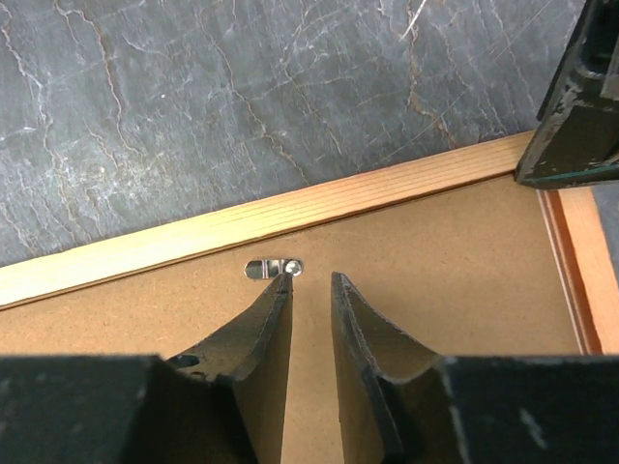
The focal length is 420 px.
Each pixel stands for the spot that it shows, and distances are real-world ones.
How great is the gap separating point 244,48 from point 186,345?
0.434 feet

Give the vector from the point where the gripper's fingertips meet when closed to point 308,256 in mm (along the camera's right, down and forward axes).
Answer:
(-1, -7, 28)

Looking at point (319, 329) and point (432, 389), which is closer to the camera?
point (432, 389)

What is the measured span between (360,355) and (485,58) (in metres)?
0.169

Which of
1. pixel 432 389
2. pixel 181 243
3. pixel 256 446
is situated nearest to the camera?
pixel 432 389

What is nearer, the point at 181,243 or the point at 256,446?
the point at 256,446

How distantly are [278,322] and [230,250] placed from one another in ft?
0.276

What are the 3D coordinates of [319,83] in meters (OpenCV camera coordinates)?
(0.005, -0.066, 0.187)

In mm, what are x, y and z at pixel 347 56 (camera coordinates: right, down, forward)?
(17, -79, 188)

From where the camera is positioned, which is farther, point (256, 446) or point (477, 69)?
point (477, 69)

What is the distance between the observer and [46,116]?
0.182 metres

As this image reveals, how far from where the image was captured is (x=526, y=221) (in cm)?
17.9

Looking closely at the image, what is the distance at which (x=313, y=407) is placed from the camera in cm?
17.4

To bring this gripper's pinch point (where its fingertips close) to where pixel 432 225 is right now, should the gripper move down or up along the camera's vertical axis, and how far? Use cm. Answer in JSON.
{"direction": "up", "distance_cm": 2.0}

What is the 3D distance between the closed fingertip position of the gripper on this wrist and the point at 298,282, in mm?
28

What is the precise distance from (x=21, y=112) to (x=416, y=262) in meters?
0.182

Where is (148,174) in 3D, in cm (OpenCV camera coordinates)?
(-7.0, -2.5, 18.3)

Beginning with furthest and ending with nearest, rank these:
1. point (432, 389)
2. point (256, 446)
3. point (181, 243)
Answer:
1. point (181, 243)
2. point (256, 446)
3. point (432, 389)

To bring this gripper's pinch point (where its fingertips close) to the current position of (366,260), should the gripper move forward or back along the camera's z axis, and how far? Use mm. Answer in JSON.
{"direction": "forward", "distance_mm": 28}

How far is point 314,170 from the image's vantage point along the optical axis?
0.186m

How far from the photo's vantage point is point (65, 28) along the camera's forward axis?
0.183 m

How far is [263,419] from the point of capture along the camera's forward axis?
72 mm

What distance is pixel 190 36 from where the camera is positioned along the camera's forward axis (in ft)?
0.608

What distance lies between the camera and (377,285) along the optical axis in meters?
0.176

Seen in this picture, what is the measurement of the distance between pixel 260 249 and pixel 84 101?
0.332ft

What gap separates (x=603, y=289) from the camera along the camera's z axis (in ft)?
0.564

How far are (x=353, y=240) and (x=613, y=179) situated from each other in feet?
0.314
